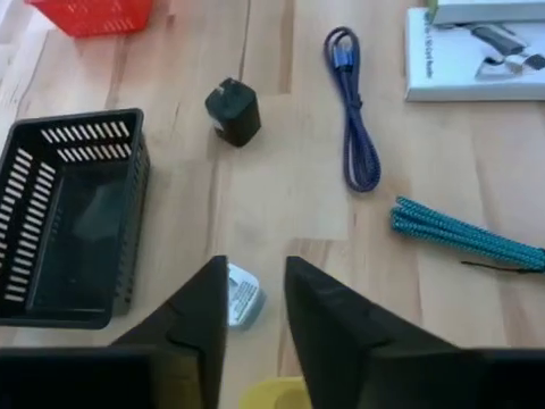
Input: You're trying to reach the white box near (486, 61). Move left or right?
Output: right
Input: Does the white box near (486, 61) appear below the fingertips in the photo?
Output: no
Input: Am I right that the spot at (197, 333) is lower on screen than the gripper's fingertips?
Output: yes
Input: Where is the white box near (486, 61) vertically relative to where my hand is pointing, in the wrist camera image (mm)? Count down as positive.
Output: -65
